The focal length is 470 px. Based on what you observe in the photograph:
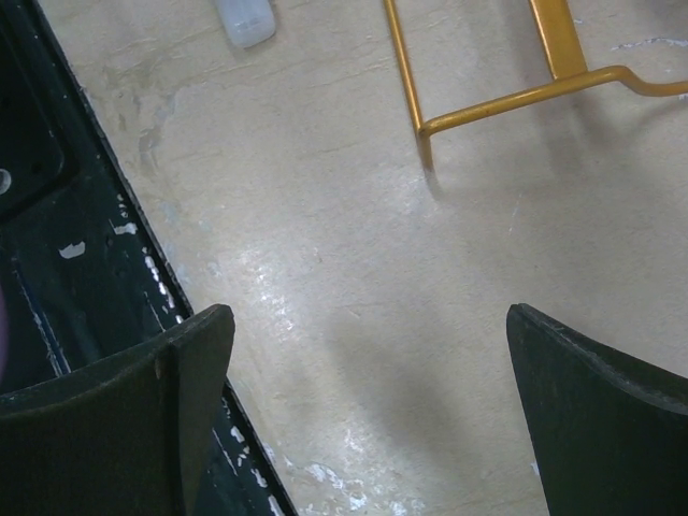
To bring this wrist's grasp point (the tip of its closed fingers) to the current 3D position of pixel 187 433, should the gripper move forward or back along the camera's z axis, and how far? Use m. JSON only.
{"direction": "back", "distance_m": 0.034}

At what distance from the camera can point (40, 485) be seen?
0.218 ft

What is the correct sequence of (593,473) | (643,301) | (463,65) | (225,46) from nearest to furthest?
(593,473) → (643,301) → (463,65) → (225,46)

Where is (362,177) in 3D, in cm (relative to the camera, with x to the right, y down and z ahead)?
(0.9, -3.6, 20.9)

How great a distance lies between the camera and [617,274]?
0.591 ft

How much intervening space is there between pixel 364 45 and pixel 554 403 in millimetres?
178

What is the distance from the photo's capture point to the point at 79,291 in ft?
0.751

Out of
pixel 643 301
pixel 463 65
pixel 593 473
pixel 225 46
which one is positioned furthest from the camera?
pixel 225 46

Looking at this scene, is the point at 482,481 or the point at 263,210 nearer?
the point at 482,481

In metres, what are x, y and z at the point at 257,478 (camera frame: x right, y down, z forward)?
(-0.037, 0.094, 0.199)

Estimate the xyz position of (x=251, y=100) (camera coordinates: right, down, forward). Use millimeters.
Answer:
(-44, -75, 227)

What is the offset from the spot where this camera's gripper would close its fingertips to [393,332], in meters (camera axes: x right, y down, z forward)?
(0.013, 0.014, 0.048)

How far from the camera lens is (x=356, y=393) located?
7.76 inches

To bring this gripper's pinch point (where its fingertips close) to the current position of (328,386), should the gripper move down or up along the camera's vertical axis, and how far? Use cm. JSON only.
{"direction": "down", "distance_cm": 3.8}

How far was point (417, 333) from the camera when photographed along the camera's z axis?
0.195m

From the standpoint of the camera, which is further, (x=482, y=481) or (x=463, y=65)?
(x=463, y=65)

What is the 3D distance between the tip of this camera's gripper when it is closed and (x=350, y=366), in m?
0.058

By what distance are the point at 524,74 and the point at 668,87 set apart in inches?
2.31

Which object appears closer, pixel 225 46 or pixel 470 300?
pixel 470 300

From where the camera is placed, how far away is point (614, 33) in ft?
0.634

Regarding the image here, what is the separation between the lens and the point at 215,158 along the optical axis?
0.227 metres

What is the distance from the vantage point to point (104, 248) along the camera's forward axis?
0.230m

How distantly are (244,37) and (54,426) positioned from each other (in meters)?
0.201

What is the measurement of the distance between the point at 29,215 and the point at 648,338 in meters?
0.288

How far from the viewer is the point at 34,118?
0.239 metres

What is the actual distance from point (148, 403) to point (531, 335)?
9.6 cm

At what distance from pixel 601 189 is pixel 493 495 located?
0.131m
